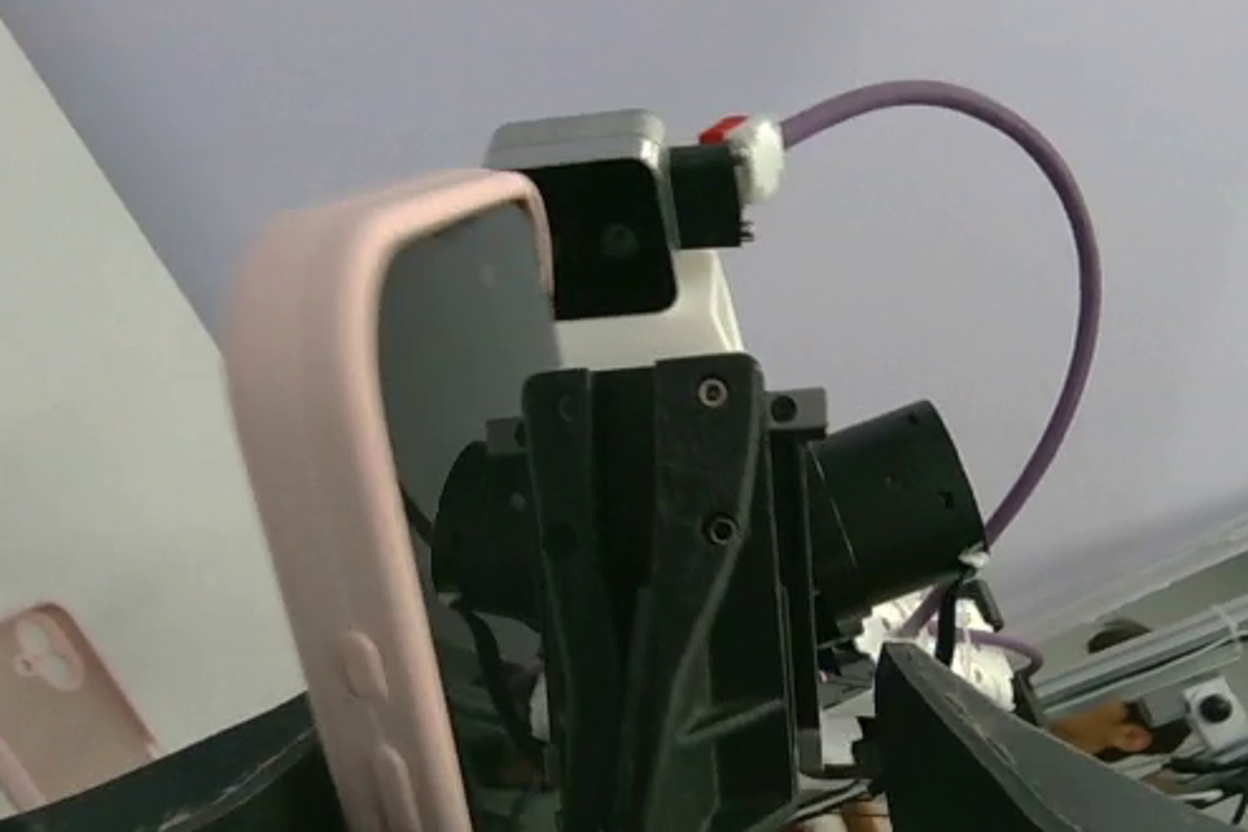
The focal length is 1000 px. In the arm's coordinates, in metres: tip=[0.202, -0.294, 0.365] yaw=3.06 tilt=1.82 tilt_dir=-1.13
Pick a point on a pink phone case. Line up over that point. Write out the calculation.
Pink phone case: at (26, 684)
Where the gripper would land: left of the image
Gap right in the image ≈ -0.015 m (measured parallel to the ground, though from here the point appears right of the landing spot)
Gap up in the image ≈ 0.260 m
Image right, in the arm's axes = (cos(yaw), sin(yaw)) = (cos(3.06), sin(3.06)) = (-0.997, 0.082)
Image up, in the arm's axes = (-sin(yaw), cos(yaw)) = (-0.082, -0.997)
Move = gap right × image right + gap up × image up = -0.015 × (-0.997, 0.082) + 0.260 × (-0.082, -0.997) = (-0.006, -0.260) m
New position = tip + move = (0.202, -0.294) + (-0.006, -0.260) = (0.196, -0.554) m
Length of the move = √((-0.006)² + (-0.260)²) = 0.260 m
Lined up before moving (within 0.02 m)? 0.260 ≥ 0.02, so no
